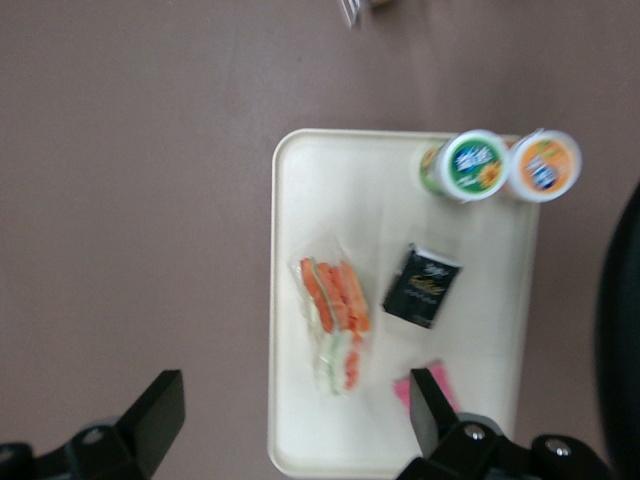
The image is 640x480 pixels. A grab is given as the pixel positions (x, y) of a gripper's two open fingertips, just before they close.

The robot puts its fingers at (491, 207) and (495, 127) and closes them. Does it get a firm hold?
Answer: Yes

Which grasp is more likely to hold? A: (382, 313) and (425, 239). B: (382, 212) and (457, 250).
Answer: A

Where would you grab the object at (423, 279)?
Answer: [[378, 266], [452, 298]]

